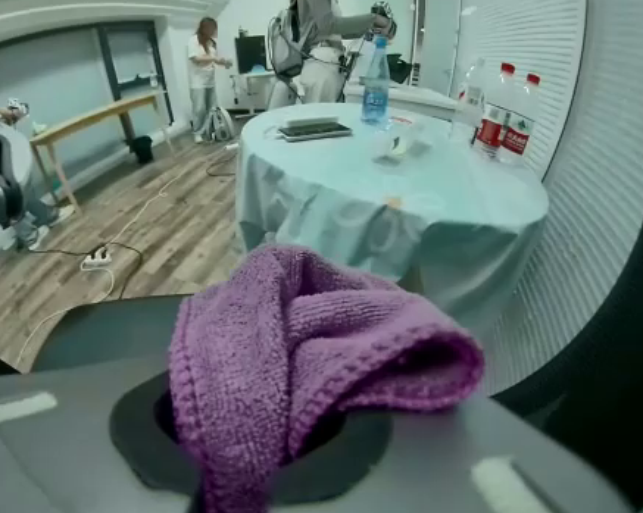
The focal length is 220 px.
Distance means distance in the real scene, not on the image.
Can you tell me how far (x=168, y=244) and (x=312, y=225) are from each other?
1257 millimetres

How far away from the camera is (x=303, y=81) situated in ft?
3.280

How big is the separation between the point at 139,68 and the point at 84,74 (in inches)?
36.00

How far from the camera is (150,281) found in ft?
3.185

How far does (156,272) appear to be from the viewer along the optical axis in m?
1.018

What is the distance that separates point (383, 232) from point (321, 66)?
1143 millimetres

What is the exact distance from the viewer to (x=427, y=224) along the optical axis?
0.285 meters

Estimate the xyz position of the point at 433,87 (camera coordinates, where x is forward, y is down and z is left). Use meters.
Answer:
(1.621, -1.404, -1.069)

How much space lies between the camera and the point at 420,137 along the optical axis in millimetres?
530

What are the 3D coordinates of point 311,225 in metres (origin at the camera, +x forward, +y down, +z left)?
(0.328, -0.045, 0.014)

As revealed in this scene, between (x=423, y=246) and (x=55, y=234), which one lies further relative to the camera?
(x=55, y=234)

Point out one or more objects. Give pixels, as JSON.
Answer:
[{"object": "purple knitted cloth", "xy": [308, 359]}]

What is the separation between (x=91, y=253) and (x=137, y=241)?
0.323 meters

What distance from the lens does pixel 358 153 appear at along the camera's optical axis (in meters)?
0.405

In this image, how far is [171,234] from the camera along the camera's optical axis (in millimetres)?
1234

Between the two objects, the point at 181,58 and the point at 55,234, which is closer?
the point at 55,234

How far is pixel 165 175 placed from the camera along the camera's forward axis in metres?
1.762

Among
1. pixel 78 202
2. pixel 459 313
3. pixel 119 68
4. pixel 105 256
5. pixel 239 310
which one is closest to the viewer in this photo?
pixel 239 310
